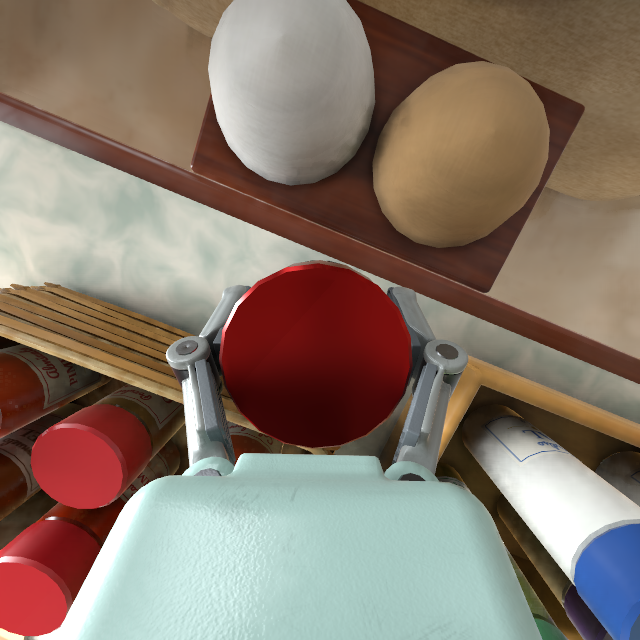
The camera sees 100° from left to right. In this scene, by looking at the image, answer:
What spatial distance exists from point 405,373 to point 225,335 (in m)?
0.063

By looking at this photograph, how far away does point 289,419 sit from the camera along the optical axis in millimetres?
96

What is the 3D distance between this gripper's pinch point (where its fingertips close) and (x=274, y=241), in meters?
0.095

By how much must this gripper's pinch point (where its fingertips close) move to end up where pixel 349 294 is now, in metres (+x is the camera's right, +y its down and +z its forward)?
(0.010, -0.006, -0.049)

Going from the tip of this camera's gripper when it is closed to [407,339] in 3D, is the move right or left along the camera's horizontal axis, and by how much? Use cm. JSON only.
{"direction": "right", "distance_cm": 3.0}

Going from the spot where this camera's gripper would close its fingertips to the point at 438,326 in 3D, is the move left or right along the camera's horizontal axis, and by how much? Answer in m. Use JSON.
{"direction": "right", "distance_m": 0.095}

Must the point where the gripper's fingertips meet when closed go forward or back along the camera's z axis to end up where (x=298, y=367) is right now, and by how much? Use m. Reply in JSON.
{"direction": "back", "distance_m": 0.044}

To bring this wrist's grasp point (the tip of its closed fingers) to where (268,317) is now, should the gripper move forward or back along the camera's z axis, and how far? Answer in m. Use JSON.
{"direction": "back", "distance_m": 0.047}

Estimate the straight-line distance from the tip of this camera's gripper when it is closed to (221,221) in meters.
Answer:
0.122

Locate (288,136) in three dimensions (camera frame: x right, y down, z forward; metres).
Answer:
(-0.045, -0.262, 0.382)

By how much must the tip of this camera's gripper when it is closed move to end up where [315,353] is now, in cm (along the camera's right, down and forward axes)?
(-0.1, 1.4, -4.5)

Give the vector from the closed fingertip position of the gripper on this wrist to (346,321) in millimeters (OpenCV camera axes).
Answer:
(10, 3, -47)

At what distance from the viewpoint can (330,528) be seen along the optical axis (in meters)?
0.045

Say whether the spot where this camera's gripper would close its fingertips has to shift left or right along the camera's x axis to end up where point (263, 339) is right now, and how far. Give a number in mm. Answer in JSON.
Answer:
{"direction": "left", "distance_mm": 19}

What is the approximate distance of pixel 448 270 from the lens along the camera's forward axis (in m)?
0.496

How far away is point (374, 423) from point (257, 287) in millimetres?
63

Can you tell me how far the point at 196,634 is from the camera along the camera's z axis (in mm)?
36

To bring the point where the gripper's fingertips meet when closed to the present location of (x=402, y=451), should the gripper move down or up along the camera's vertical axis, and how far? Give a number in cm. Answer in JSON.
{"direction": "down", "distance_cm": 4.0}

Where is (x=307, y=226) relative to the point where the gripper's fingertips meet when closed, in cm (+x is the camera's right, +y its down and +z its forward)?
(-0.9, -6.9, 6.8)

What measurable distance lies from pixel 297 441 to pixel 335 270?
63 millimetres
